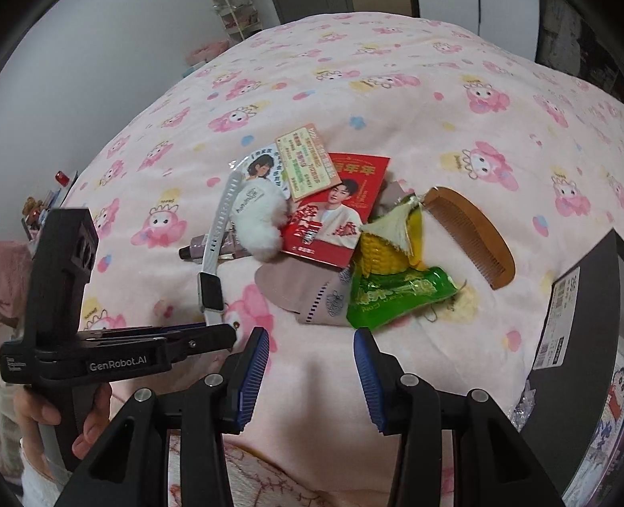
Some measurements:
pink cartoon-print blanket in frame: 1.
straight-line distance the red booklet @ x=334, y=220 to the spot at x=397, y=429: 181 millimetres.
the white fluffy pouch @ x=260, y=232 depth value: 210 millimetres.
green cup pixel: Not visible.
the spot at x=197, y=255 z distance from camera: 237 millimetres.
